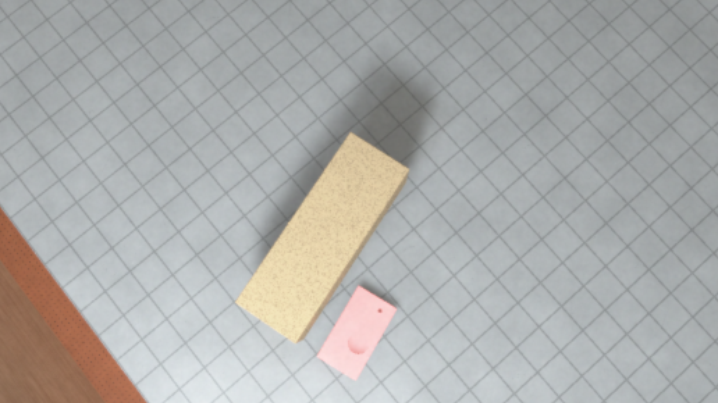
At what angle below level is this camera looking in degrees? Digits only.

82

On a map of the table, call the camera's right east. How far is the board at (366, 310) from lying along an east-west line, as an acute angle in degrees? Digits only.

59

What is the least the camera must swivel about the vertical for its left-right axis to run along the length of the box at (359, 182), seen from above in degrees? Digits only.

57

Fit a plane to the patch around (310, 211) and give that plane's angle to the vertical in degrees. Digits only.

90

